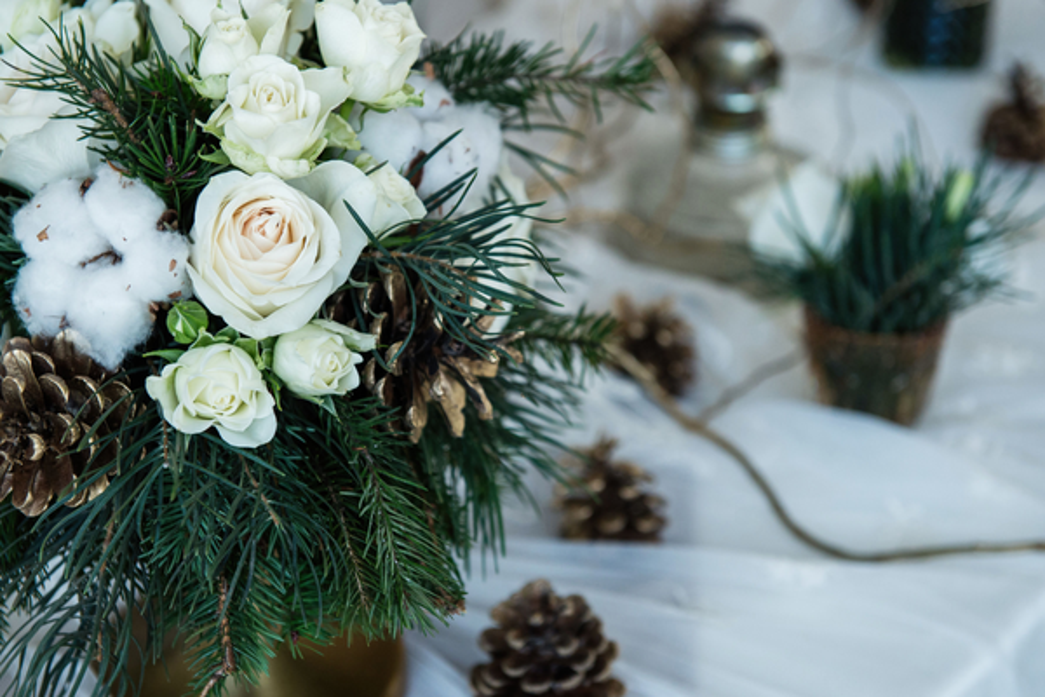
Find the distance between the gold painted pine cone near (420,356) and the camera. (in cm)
Around 45.0 centimetres.
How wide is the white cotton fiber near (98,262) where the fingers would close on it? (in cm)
Around 6.3 centimetres.
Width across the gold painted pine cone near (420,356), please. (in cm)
Around 4.9 centimetres.
